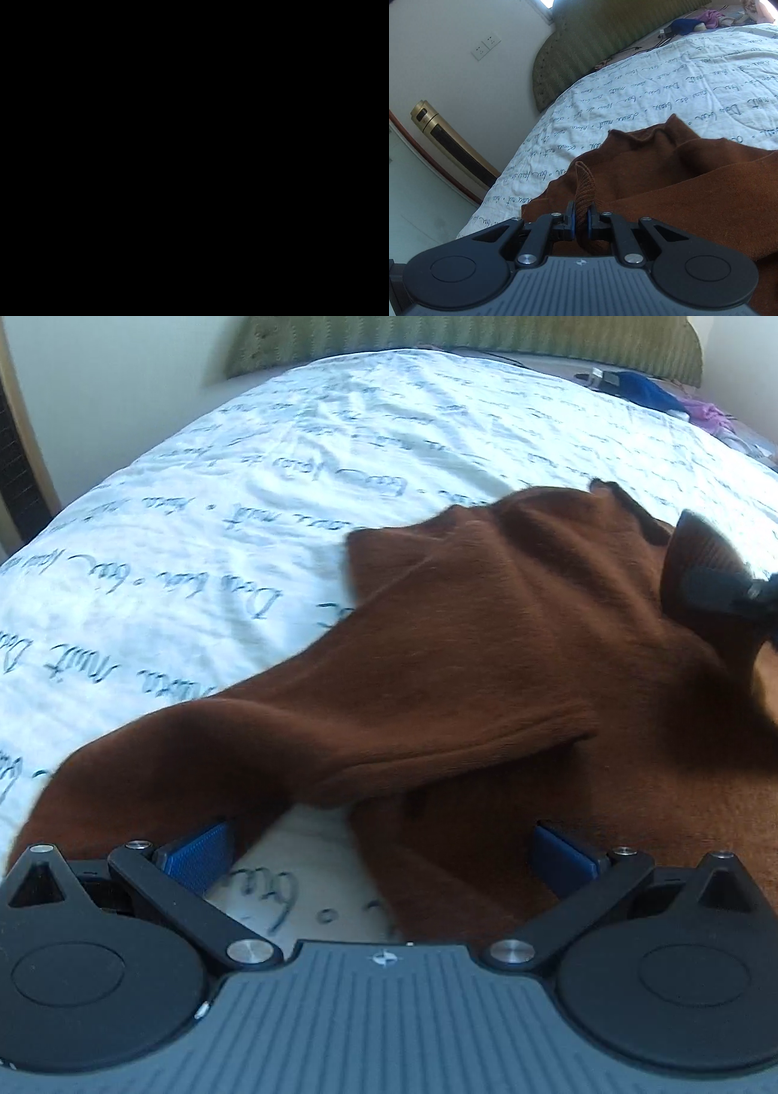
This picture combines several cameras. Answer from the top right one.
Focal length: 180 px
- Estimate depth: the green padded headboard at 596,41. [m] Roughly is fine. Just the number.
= 0.91
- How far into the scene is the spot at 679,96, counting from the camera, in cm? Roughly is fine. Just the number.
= 29
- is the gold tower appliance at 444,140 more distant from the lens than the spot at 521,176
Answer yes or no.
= Yes
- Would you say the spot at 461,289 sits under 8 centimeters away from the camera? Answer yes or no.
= Yes
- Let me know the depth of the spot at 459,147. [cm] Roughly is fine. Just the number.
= 75
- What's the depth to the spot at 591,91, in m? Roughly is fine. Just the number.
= 0.54
